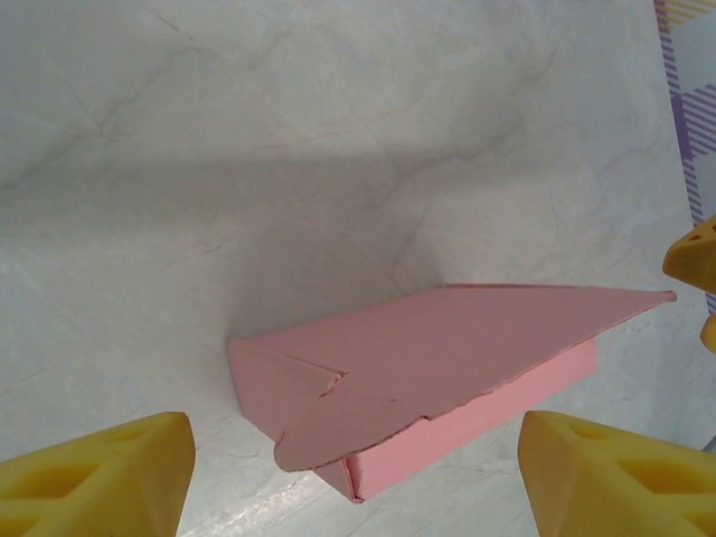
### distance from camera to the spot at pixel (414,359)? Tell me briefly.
155 mm.

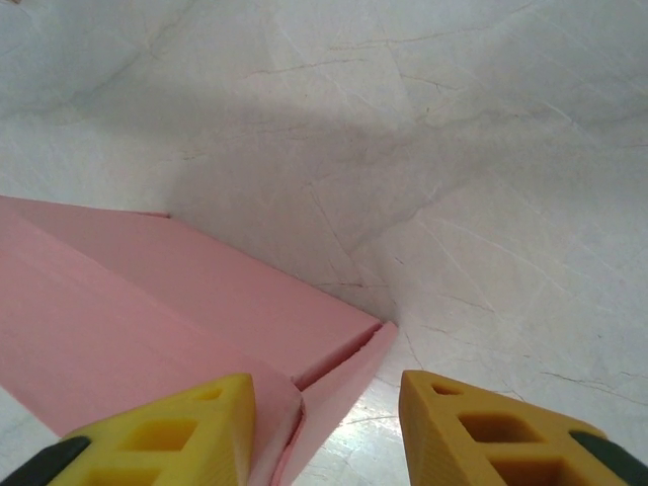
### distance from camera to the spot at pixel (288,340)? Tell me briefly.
130 mm.

